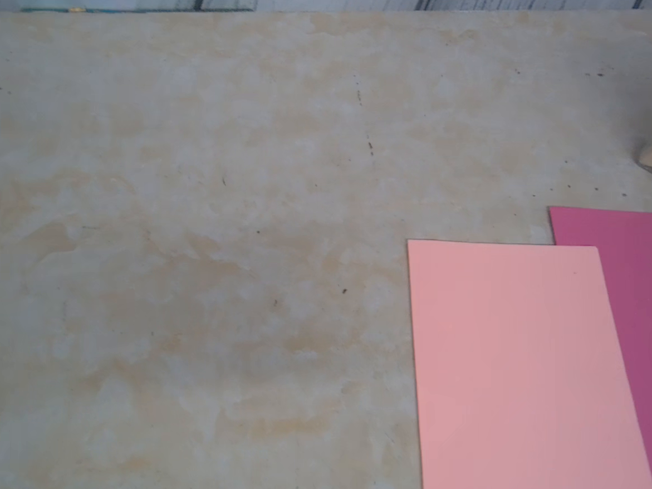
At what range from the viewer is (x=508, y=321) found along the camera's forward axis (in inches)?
10.48

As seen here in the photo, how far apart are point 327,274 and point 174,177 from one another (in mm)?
140

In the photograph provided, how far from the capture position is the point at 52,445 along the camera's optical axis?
20.6 centimetres

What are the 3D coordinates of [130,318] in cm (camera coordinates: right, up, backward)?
(-13.3, -4.8, -24.3)

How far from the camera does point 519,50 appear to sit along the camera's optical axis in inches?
15.18

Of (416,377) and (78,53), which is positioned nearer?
(416,377)

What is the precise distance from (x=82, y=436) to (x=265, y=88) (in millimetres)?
285

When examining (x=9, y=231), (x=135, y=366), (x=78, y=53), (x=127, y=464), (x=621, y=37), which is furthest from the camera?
(x=621, y=37)

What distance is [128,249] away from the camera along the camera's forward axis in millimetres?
265

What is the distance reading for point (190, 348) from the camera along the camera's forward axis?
23.8 centimetres

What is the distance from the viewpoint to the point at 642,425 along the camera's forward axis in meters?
0.24

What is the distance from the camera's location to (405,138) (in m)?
0.33

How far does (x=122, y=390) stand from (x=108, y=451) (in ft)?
0.11

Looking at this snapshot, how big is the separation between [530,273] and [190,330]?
0.815 feet

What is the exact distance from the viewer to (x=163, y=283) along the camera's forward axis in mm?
257

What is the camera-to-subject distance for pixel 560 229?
0.991 ft

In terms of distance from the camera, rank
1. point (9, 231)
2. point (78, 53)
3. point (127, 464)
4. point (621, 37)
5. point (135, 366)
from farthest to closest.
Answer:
point (621, 37) → point (78, 53) → point (9, 231) → point (135, 366) → point (127, 464)

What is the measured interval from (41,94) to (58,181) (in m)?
0.09

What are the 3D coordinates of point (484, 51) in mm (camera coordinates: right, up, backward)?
(147, 165, -382)

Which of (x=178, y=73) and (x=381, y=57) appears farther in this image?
(x=381, y=57)

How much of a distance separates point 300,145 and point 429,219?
0.12 metres

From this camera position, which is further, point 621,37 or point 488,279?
point 621,37

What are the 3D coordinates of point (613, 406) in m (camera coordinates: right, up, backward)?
(0.190, -0.101, -0.246)
